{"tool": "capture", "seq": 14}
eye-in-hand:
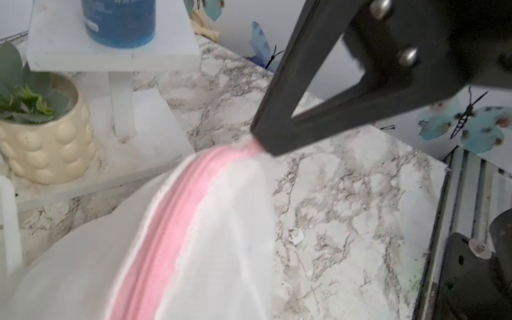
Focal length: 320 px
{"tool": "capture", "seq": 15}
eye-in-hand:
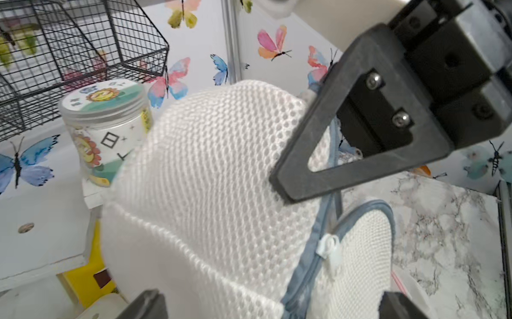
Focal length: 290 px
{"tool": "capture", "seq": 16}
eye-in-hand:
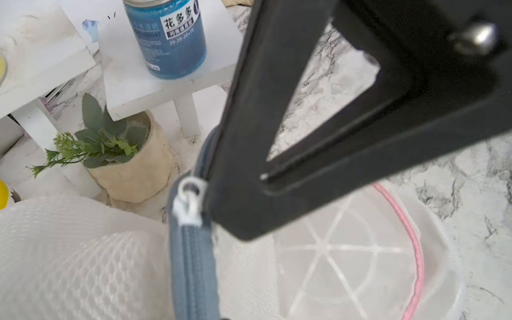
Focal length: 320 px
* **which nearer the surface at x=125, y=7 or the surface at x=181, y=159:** surface at x=125, y=7
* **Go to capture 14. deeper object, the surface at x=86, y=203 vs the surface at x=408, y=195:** surface at x=408, y=195
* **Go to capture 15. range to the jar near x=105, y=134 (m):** 0.293
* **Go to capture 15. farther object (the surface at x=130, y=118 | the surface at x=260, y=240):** surface at x=130, y=118
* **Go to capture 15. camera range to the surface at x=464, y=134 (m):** 0.111
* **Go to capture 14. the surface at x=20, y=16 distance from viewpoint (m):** 0.538
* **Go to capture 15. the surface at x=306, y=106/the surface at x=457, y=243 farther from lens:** surface at x=457, y=243
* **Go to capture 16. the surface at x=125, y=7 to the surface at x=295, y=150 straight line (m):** 0.238
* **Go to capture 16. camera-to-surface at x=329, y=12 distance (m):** 0.051
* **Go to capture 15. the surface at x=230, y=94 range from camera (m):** 0.137
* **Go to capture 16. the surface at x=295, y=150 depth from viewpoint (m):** 0.083
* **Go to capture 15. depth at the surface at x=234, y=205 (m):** 0.121
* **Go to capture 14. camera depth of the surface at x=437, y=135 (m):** 0.628
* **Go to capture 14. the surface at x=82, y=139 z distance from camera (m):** 0.332
